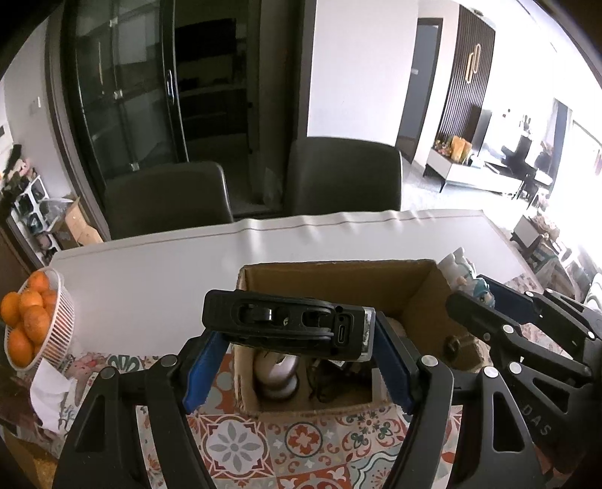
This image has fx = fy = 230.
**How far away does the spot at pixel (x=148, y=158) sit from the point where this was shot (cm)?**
113.8 cm from the camera.

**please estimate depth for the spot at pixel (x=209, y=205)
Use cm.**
Around 51.5 cm.

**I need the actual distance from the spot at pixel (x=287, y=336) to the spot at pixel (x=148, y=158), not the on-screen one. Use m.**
1.559 m

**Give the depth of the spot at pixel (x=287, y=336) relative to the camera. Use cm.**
About 7.8 cm from the camera.

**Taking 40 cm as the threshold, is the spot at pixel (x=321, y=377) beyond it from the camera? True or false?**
False.

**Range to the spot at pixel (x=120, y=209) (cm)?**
The spot at pixel (x=120, y=209) sits about 47.2 cm away.

